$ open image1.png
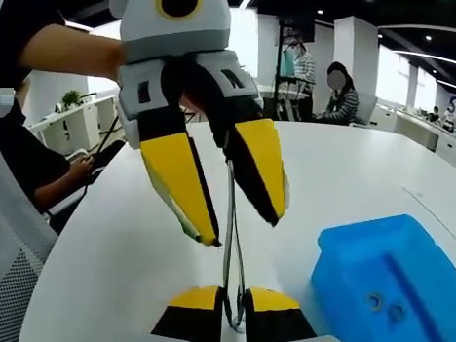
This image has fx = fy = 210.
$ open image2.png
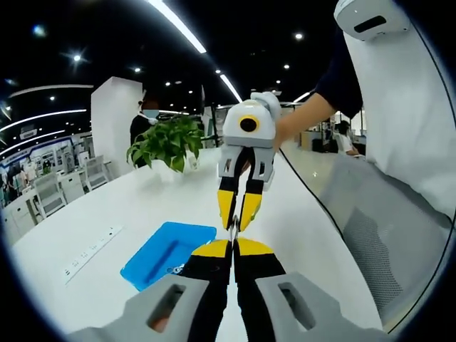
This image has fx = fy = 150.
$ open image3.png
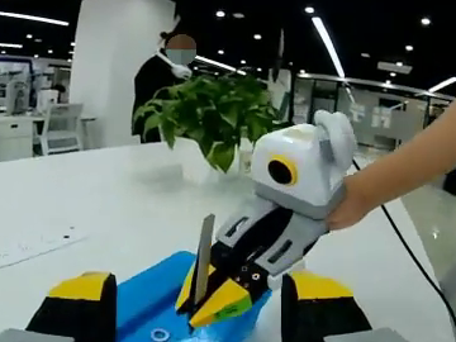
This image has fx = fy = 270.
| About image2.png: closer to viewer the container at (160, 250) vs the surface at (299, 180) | the container at (160, 250) |
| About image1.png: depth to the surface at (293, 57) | 158.5 centimeters |
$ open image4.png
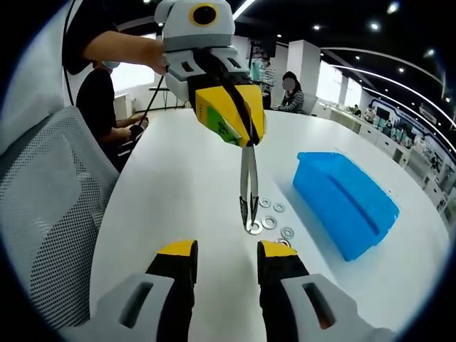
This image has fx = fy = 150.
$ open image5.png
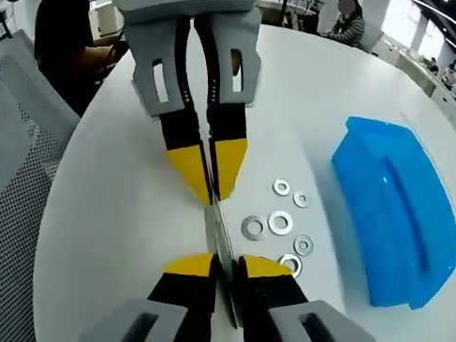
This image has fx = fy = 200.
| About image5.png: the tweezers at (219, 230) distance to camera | 13.5 centimeters |
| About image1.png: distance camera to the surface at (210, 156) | 39.4 centimeters |
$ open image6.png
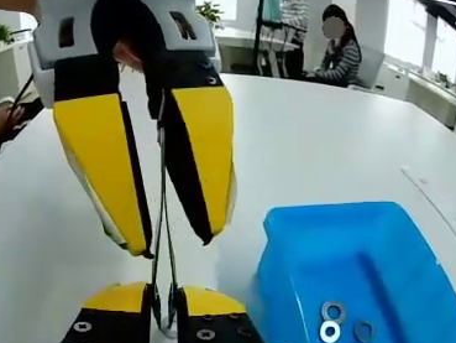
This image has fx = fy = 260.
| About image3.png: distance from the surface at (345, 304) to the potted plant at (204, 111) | 60.8 centimeters |
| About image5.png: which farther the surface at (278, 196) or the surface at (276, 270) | the surface at (278, 196) |
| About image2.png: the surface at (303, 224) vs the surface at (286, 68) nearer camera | the surface at (303, 224) |
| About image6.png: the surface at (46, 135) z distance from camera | 28.9 centimeters |
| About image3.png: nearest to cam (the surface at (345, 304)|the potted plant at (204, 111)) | the surface at (345, 304) |
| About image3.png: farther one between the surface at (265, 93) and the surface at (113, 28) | the surface at (113, 28) |
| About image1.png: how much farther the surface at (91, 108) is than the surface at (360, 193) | 238.8 centimeters |
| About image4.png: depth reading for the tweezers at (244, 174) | 11.4 centimeters |
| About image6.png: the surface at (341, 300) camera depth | 15.8 centimeters |
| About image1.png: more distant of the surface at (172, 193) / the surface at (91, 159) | the surface at (91, 159) |
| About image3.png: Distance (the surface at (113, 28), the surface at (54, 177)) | 286.0 centimeters |
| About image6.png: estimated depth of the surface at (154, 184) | 24.0 centimeters |
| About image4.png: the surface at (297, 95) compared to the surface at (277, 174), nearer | the surface at (277, 174) |
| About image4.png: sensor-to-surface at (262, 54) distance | 138.3 centimeters |
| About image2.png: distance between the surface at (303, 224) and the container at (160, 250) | 32.8 centimeters |
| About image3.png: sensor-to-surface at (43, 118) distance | 217.7 centimeters |
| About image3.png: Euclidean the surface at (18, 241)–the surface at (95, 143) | 300.0 centimeters |
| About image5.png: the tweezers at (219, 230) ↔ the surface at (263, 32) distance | 54.2 centimeters |
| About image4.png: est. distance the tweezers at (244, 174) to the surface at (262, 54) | 199.0 centimeters |
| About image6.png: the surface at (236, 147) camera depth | 32.2 centimeters |
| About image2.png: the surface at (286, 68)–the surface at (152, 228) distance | 484.8 centimeters |
